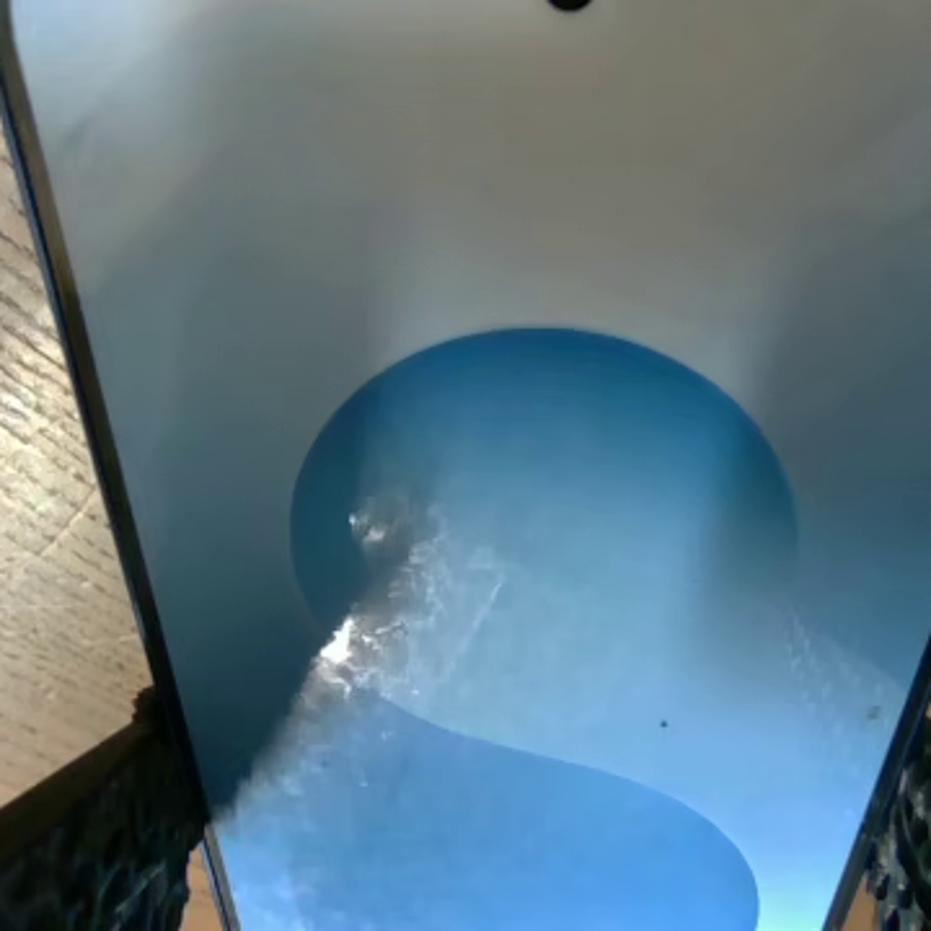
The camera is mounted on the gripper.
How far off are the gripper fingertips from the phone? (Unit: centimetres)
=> 5.7 cm
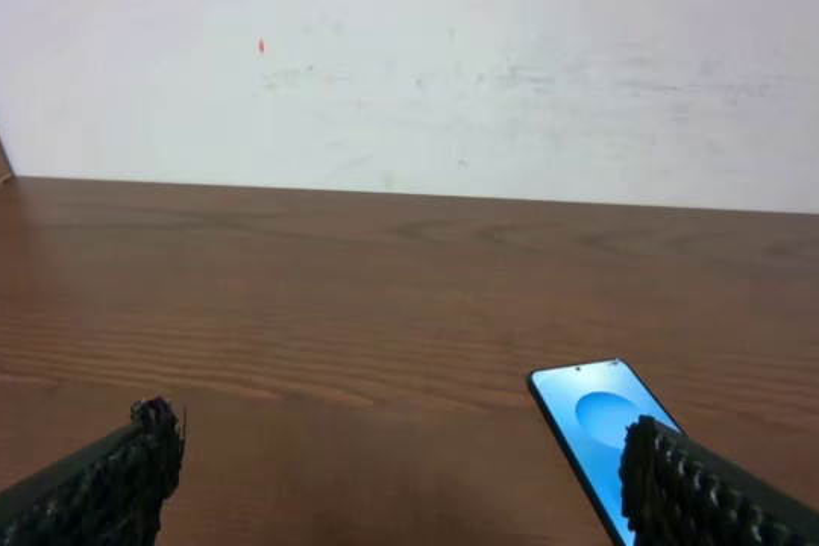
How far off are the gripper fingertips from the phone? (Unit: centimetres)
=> 26.6 cm
